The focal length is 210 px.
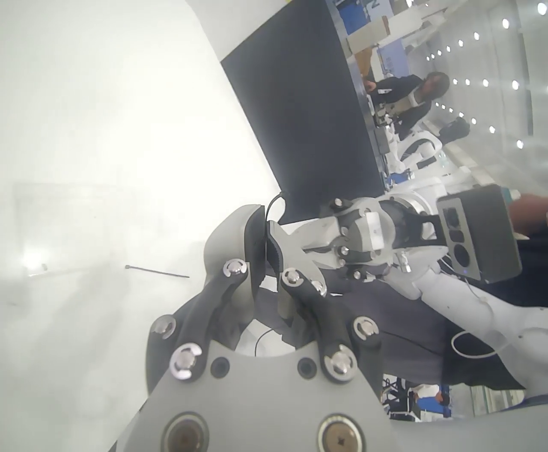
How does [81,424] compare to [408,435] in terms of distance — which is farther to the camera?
[408,435]

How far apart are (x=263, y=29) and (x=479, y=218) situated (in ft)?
2.684

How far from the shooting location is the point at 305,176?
2.743ft

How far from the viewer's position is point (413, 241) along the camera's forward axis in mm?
230

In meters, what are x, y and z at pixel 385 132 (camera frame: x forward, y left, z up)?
(0.891, -0.527, 0.415)

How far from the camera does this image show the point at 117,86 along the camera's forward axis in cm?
29.8

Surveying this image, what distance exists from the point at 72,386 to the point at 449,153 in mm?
8430

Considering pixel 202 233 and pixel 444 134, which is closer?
pixel 202 233

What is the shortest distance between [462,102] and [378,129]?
22.794 ft

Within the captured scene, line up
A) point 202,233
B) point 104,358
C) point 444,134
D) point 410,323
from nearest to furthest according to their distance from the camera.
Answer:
point 104,358 → point 202,233 → point 410,323 → point 444,134

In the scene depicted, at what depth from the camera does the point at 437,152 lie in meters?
1.795

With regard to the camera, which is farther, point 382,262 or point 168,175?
point 168,175

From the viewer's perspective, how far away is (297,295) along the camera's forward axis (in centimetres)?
8.0

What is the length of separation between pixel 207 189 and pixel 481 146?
8057 millimetres

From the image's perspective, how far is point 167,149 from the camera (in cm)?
35.1

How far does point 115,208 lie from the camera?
27.3cm

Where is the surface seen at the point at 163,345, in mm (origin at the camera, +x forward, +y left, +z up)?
(65, 33, -39)

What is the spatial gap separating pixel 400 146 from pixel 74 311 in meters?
2.449

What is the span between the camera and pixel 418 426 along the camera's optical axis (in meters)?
0.319

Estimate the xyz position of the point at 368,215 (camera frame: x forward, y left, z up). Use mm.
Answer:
(212, -106, 10)

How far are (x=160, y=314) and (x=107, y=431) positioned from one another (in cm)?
14.4

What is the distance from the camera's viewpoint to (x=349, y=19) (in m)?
3.993

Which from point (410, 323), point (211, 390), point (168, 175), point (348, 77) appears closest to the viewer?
point (211, 390)
